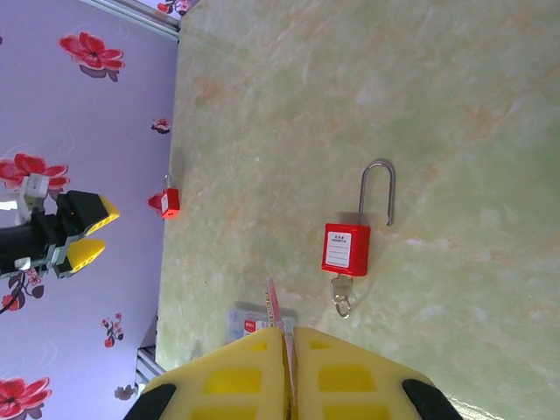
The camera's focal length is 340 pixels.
In this image, the depth of point [164, 48] is roughly 31.1 inches.
Taking depth into account, point [88, 178] and point [294, 250] are 20.4 inches apart.
Along the camera's viewing axis, point [294, 250] is 15.1 inches out.
Comparing how far point [88, 178] and point [341, 169] are from the camera, the farther is point [88, 178].
Measured point to point, point [254, 180] and point [164, 48] are 20.9 inches apart.
In terms of distance to the camera, between point [137, 174] and point [254, 180] the larger belongs to point [137, 174].
